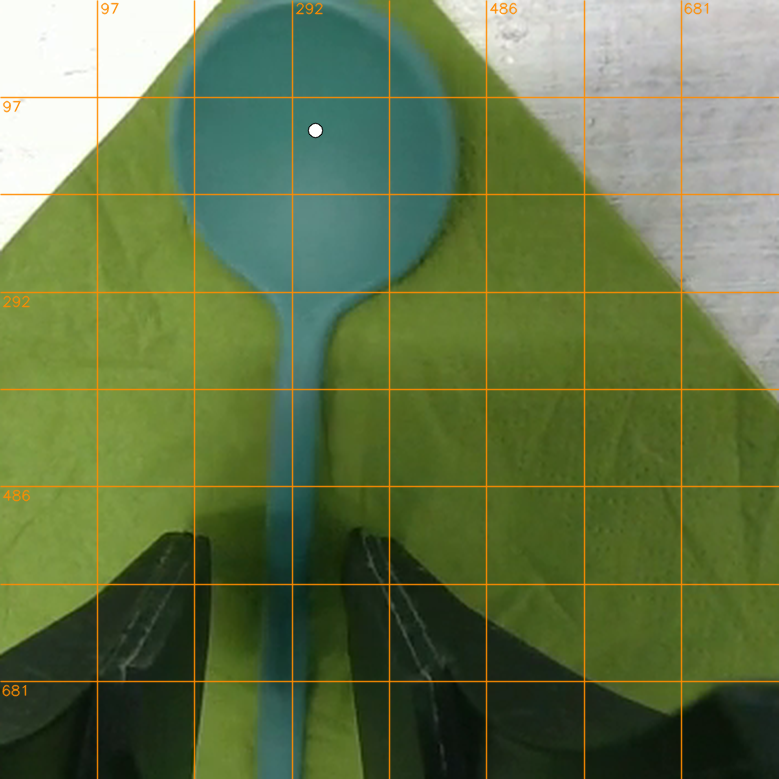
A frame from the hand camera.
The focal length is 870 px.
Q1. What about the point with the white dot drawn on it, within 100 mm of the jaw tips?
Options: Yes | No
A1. Yes

